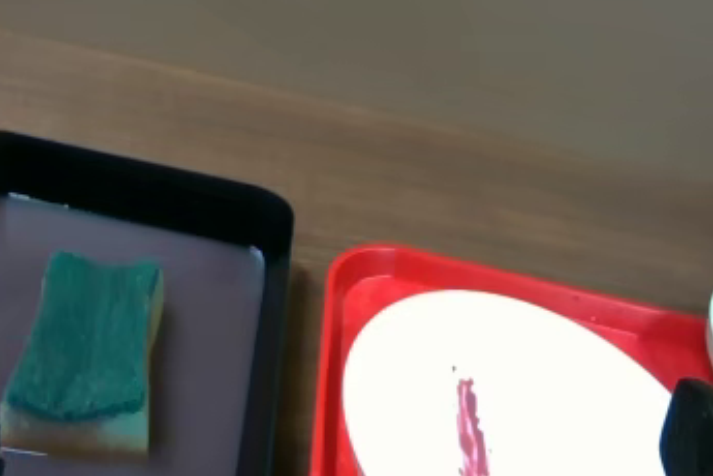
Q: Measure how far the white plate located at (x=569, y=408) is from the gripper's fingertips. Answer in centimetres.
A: 29.3cm
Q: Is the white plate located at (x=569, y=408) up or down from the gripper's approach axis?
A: Down
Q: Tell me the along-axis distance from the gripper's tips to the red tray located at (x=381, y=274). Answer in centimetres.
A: 26.7cm
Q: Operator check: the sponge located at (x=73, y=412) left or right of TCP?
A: Left
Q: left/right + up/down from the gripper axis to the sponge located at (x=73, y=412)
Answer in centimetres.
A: Left by 9.5cm / down by 11.3cm
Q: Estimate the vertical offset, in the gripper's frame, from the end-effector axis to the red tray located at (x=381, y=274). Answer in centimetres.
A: Down by 15.6cm
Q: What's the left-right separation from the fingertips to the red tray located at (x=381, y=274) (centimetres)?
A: Right by 3.0cm
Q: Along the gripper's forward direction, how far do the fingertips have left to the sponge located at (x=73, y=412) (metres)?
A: 0.113m
